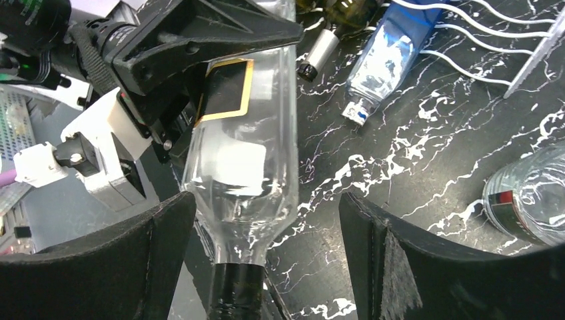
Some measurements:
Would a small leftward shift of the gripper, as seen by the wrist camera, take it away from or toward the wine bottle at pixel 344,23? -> away from
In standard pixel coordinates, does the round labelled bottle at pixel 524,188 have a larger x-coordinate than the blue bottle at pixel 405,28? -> yes
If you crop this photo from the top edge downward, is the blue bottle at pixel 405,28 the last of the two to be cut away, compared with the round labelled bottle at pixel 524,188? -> no
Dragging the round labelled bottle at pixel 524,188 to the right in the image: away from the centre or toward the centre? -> away from the centre
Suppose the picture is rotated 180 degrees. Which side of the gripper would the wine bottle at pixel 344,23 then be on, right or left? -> left
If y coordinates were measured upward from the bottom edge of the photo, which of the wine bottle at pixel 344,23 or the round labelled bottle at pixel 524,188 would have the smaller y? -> the round labelled bottle
